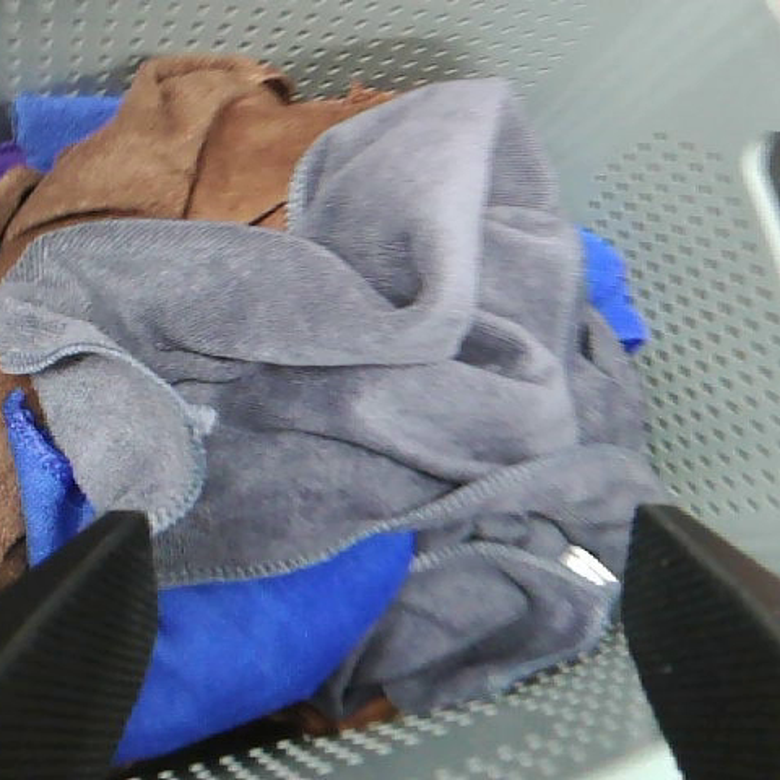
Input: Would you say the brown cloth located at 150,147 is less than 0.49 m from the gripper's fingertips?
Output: yes
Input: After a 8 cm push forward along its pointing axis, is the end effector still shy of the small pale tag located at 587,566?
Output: yes
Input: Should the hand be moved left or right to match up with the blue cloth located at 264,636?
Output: Left, no doubt.
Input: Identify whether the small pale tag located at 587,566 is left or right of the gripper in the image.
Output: Going by the photo, right.
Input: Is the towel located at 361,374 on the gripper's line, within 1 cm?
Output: no
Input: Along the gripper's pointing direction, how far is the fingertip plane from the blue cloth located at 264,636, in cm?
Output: 10.6 cm ahead.
